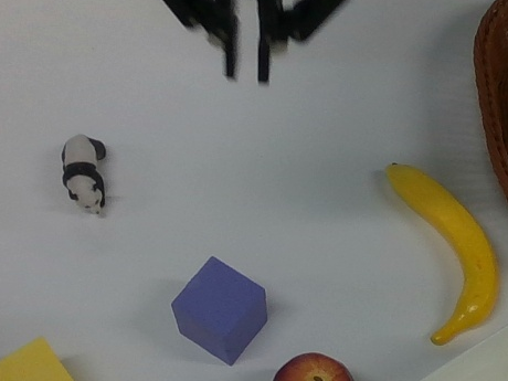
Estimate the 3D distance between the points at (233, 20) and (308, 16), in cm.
6.2
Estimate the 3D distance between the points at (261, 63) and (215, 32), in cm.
3.8
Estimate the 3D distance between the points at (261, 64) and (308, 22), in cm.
5.2
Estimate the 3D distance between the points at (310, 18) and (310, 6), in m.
0.008
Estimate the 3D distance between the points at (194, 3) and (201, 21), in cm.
1.2
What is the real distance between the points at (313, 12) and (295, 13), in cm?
2.3
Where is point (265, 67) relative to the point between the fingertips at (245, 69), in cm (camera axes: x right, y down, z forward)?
1.4, 0.3, -1.3
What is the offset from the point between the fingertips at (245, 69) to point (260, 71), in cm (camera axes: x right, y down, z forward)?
1.1, 0.6, -1.6
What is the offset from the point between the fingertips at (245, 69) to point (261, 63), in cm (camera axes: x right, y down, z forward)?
1.2, 0.2, -2.1
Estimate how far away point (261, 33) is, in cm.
62.0
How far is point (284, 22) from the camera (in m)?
0.617
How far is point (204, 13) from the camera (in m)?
0.617
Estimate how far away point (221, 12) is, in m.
0.602
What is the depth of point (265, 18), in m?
0.601
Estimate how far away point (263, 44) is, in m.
0.629
